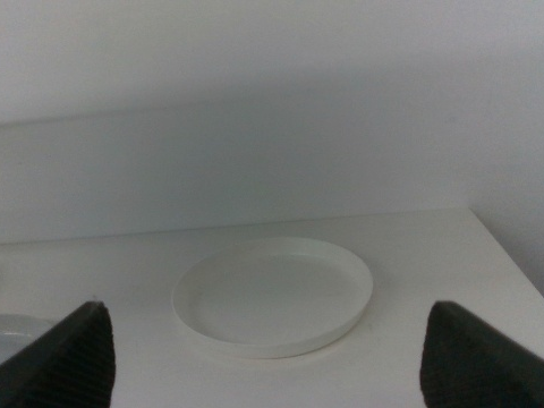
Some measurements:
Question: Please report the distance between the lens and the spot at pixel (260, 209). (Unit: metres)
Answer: about 0.647 metres

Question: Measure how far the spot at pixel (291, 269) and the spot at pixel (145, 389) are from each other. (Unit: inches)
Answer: about 8.0 inches

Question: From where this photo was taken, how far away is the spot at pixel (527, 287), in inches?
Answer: about 18.6 inches

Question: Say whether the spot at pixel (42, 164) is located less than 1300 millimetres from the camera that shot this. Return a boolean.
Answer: true

